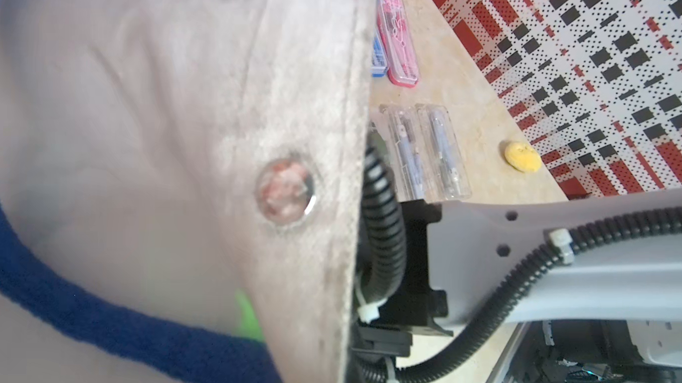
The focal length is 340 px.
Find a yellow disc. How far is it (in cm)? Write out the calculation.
Pixel: (521, 155)
Edge pixels: (508, 143), (536, 171)
Size in the image = sqrt((536 - 508)**2 + (171 - 143)**2) = 40 px
Actual size ~ 6.3 cm
Distance = focal length * actual size / size in the image = 340 * 6.3 / 40 = 53.5 cm
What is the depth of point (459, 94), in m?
0.566
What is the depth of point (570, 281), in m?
0.136
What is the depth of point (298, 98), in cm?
7.4
